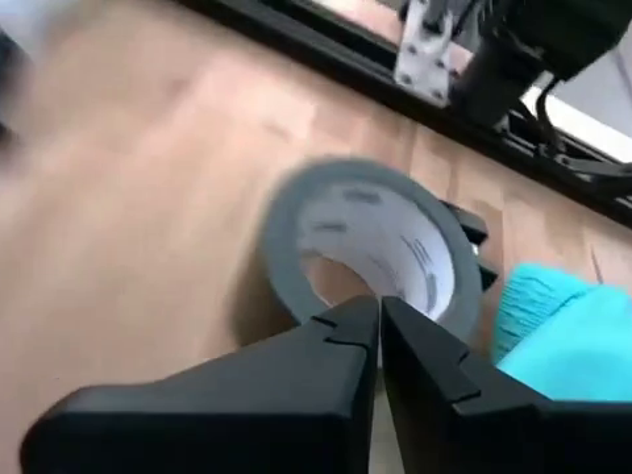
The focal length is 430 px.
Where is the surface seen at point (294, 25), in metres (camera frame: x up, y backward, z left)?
(0.184, -0.373, 0.019)

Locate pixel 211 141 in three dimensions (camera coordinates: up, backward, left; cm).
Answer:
(6.5, -29.6, 7.1)

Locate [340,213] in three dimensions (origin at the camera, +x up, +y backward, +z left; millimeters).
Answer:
(12, -223, -13)

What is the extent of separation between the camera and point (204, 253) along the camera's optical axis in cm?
24.6

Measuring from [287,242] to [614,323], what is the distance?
15.6 centimetres

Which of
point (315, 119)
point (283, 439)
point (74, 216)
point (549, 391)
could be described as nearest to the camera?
point (283, 439)

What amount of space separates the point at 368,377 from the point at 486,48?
0.343 metres

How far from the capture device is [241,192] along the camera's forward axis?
0.279 metres

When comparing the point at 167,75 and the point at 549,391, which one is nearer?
the point at 549,391

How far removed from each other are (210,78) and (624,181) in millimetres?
369

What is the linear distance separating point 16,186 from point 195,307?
0.116 m

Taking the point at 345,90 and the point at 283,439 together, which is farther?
the point at 345,90

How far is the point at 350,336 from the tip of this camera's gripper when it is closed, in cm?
3.3

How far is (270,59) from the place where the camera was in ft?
1.204

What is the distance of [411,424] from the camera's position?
75 mm

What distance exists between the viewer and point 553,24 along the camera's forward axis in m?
0.284

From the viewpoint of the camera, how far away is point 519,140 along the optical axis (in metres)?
0.390

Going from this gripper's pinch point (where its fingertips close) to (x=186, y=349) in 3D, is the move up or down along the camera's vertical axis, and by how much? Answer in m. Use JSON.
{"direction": "down", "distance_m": 0.036}

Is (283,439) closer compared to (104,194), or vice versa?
(283,439)

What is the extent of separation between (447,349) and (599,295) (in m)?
0.180

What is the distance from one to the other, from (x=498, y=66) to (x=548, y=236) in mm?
149

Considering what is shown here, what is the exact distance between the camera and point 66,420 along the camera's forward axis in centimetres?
3.6

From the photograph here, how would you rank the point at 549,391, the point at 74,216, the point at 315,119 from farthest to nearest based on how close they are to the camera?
the point at 315,119, the point at 74,216, the point at 549,391

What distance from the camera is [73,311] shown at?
20.7 cm

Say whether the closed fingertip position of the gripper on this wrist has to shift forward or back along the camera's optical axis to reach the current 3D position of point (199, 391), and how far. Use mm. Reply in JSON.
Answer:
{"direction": "back", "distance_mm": 59}

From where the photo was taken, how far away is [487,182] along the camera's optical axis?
374mm

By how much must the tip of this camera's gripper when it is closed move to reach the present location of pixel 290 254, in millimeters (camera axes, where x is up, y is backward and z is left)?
(13, -62, 25)
